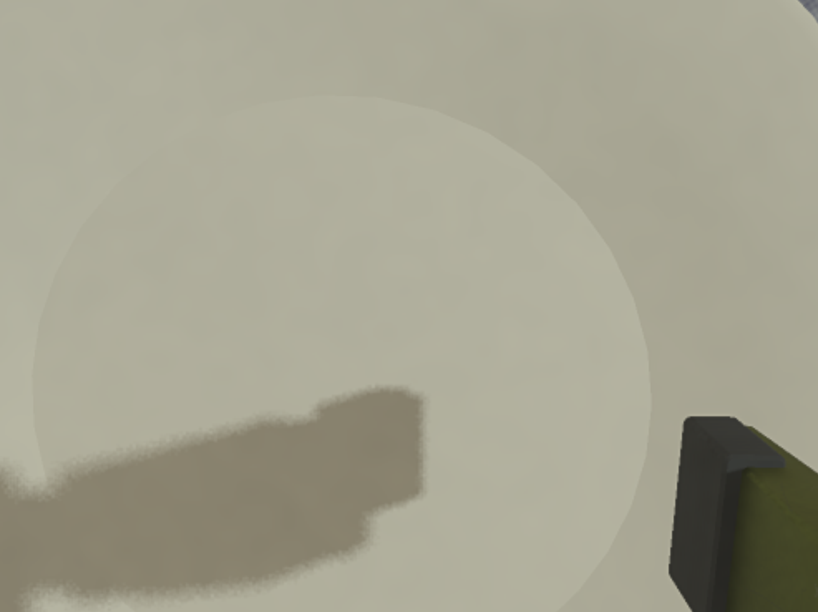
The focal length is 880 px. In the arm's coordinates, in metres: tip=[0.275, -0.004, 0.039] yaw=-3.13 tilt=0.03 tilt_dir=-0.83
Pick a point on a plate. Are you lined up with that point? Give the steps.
Plate: at (344, 329)
Spot straight below the gripper: (347, 383)
Gap right in the image: about -0.001 m
Gap up in the image: about 0.012 m
Image right, in the arm's axes = (cos(yaw), sin(yaw)) = (cos(-3.13), sin(-3.13)) = (-1.000, -0.012)
Image up, in the arm's axes = (-sin(yaw), cos(yaw)) = (0.012, -1.000)
Move = gap right * image right + gap up * image up = -0.001 * (-1.000, -0.012) + 0.012 * (0.012, -1.000) = (0.001, -0.012) m
Target = tip + move = (0.275, -0.004) + (0.001, -0.012) = (0.276, -0.016) m
Distance to move = sqrt(0.001^2 + (-0.012)^2) = 0.012 m
Lined up (within 0.02 m)? 0.012 < 0.02, so yes
